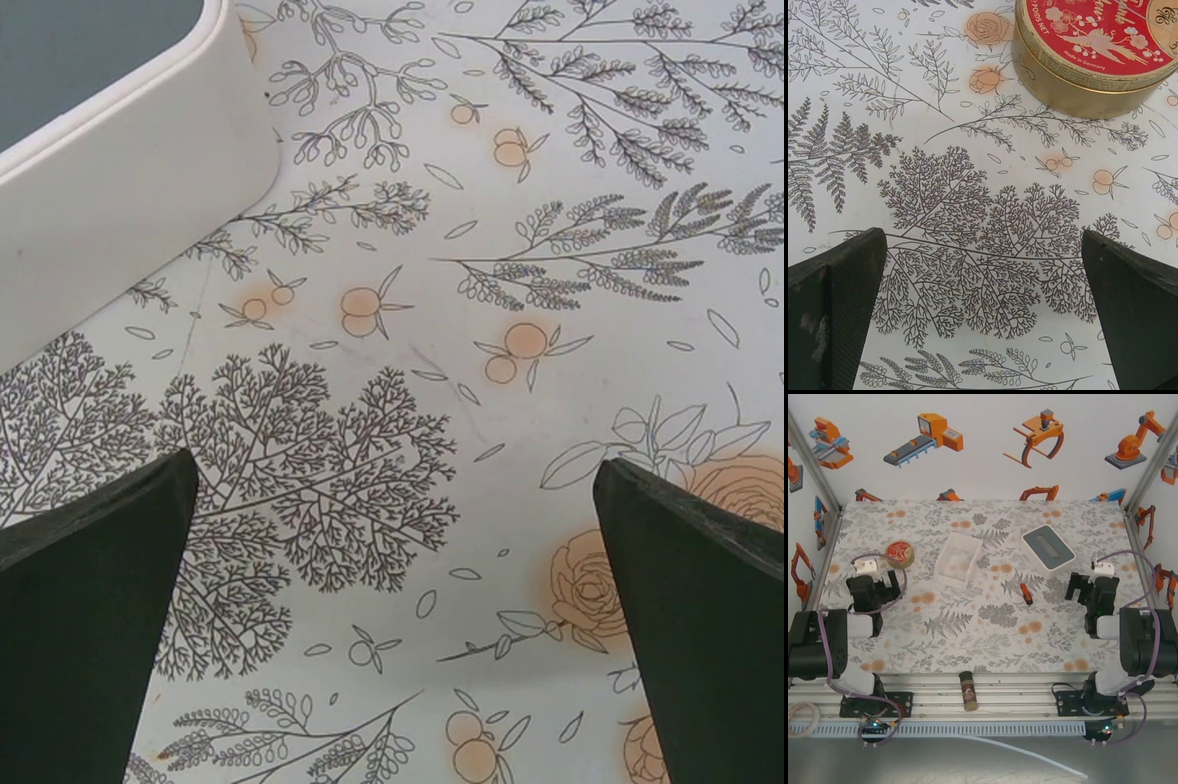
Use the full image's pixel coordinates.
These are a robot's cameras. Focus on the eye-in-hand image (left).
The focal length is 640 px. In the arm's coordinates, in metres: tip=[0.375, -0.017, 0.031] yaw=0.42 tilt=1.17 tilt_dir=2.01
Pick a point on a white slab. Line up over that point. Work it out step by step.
White slab: pixel (56, 164)
Going straight down, the gripper lands at: (396, 485)
Gap right in the image ≈ -0.069 m
Gap up in the image ≈ 0.058 m
Image right, in the arm's axes = (cos(yaw), sin(yaw)) = (cos(0.42), sin(0.42)) = (0.913, 0.408)
Image up, in the arm's axes = (-sin(yaw), cos(yaw)) = (-0.408, 0.913)
Move = gap right × image right + gap up × image up = -0.069 × (0.913, 0.408) + 0.058 × (-0.408, 0.913) = (-0.087, 0.025) m
Goal = tip + move = (0.375, -0.017) + (-0.087, 0.025) = (0.288, 0.008) m
Distance to move = √((-0.087)² + 0.025²) = 0.091 m
Already lined up (within 0.02 m)? 0.091 ≥ 0.02, so no
